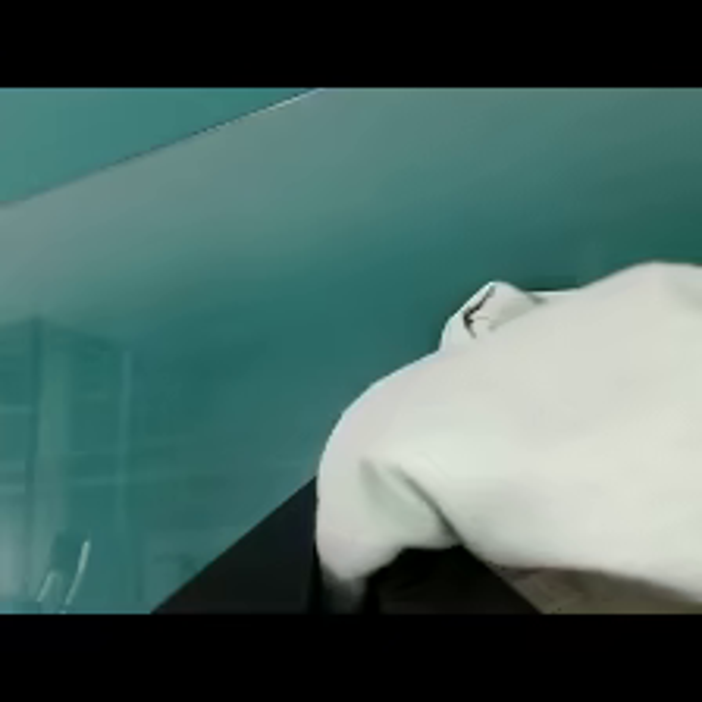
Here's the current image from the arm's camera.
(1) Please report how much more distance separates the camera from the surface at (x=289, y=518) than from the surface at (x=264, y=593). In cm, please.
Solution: 3.1 centimeters
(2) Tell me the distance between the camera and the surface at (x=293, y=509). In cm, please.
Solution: 14.6 centimeters
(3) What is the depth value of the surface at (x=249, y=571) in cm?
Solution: 11.7 centimeters
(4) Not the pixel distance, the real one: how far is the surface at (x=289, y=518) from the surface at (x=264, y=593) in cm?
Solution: 3.2 centimeters
